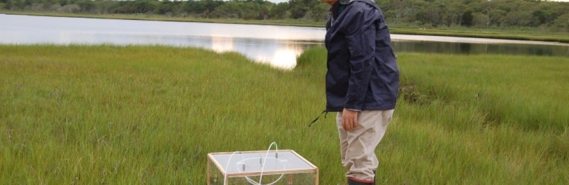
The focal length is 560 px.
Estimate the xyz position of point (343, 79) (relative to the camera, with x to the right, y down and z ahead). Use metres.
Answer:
(0.34, -0.07, 3.16)

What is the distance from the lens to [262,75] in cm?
1075

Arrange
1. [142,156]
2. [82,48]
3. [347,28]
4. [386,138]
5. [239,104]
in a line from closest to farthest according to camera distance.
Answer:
[347,28]
[142,156]
[386,138]
[239,104]
[82,48]

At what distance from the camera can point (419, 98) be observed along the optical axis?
940 centimetres

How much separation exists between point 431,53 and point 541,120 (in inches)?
718

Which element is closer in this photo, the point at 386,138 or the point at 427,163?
the point at 427,163

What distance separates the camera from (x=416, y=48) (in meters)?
29.3

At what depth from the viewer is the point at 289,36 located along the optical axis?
40.0 m

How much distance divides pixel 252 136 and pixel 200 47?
13.8 meters

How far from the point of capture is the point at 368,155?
3158 mm

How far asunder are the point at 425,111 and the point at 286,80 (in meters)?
3.43

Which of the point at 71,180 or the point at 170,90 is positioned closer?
the point at 71,180

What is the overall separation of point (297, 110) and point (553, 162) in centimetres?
276

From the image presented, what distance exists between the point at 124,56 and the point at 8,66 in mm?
3623

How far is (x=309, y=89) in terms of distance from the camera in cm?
938

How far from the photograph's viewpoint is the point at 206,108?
623 cm

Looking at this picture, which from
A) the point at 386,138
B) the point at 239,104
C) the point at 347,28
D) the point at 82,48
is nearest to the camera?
the point at 347,28

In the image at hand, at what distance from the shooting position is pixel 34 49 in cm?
1427

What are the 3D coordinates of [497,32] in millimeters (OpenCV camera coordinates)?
(27817, -7799, 72562)

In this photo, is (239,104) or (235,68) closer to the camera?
(239,104)

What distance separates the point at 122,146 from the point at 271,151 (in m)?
1.40

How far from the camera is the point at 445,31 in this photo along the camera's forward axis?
72312 mm

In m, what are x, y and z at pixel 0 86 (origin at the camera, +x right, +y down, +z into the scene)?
(-3.60, -0.07, 7.06)
